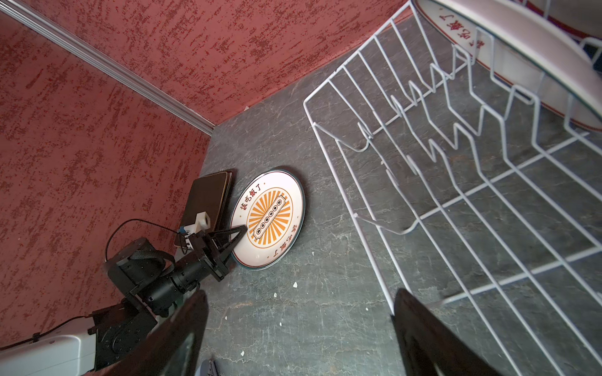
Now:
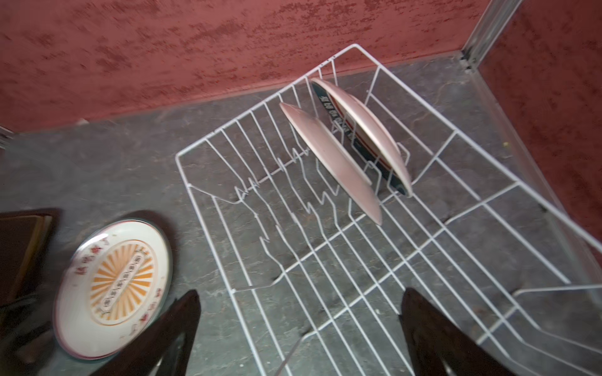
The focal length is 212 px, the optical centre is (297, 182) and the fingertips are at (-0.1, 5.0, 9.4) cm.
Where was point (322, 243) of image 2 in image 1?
[479, 186]
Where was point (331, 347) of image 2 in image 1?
[495, 324]
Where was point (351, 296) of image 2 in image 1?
[536, 263]
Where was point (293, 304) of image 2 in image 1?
[432, 260]
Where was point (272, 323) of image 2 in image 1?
[405, 275]
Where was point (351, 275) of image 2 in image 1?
[539, 235]
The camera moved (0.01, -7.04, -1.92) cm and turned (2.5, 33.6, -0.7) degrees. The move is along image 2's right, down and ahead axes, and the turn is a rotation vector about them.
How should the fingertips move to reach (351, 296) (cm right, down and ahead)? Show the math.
In image 1: (536, 263)
Lens distortion: small, but non-square pixels can throw off triangulation
Depth ≈ 31.0 cm
Right of the camera ≈ 7.9 cm
Down from the camera ≈ 15.6 cm
Offset = (right, down, depth) - fingertips = (7.9, 15.6, 31.0) - (-0.1, 5.0, 9.4) = (8.0, 10.6, 21.6) cm
Would the fingertips close on that exact spot? no
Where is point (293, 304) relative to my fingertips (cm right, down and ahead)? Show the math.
In image 1: (432, 260)
Lens distortion: small, but non-square pixels can throw off triangulation
Depth ≈ 31.7 cm
Right of the camera ≈ -0.5 cm
Down from the camera ≈ 17.1 cm
Offset = (right, down, depth) - fingertips = (-0.5, 17.1, 31.7) - (-0.1, 5.0, 9.4) = (-0.4, 12.1, 22.3) cm
Would the fingertips close on that exact spot? no
